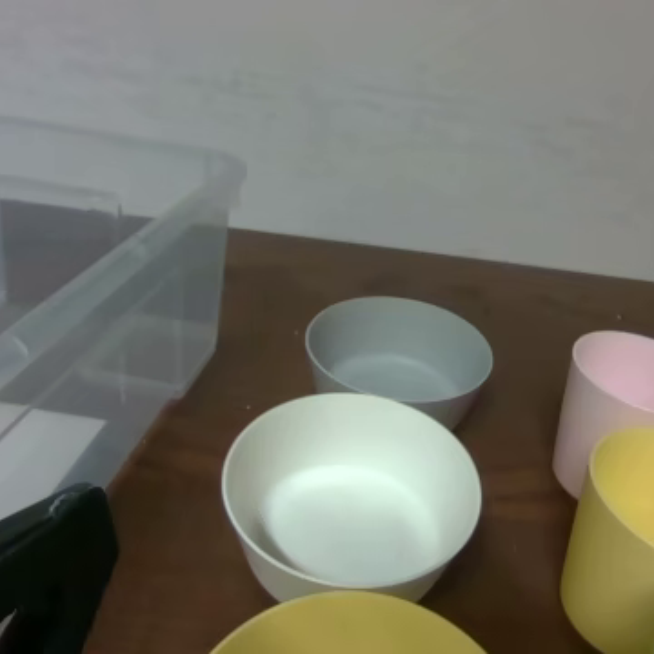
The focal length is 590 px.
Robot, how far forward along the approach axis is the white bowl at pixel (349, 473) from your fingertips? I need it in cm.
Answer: 18.5
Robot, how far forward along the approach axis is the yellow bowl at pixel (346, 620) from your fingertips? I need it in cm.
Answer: 8.0
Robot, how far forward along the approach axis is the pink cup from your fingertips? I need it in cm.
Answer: 23.2
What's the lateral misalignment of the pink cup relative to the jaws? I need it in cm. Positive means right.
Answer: +14.9
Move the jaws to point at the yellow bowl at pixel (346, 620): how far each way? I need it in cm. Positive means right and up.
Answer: -1.6, -11.8
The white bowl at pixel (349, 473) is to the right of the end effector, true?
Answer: Nope.
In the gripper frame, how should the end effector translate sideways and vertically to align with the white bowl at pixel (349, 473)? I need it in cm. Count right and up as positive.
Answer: -2.1, -13.4
